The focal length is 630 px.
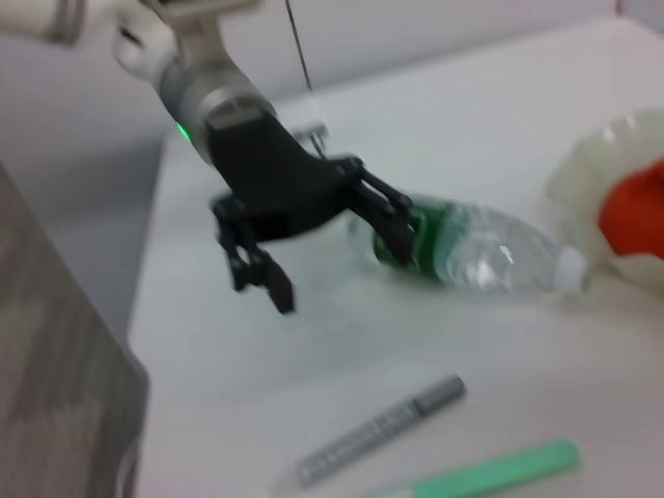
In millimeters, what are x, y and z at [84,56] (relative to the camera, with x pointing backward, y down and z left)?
(-767, -235, 307)

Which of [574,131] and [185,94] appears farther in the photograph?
[574,131]

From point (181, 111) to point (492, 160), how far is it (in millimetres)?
317

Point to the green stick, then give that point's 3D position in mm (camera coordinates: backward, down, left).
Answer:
(488, 472), at (-342, 120, -81)

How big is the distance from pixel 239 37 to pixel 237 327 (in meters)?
0.44

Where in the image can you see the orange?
(633, 222)

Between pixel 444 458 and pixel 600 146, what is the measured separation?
27.6 centimetres

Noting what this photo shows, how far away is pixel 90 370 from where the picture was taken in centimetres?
135.3

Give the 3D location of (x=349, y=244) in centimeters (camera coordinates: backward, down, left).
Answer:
(-53.9, -0.5, -0.9)

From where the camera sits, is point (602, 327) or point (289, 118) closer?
point (602, 327)

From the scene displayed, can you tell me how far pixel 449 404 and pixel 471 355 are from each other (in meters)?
0.04

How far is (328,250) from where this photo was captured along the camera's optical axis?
1.759 ft

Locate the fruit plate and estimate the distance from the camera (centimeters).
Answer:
[591, 167], 48.1 centimeters

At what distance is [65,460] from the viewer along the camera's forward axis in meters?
1.18

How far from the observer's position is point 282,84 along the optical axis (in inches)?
32.58

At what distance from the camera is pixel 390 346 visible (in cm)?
43.5

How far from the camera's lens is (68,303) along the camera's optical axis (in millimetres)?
1551

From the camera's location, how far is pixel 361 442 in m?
0.37

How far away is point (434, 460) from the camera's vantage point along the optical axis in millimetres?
359
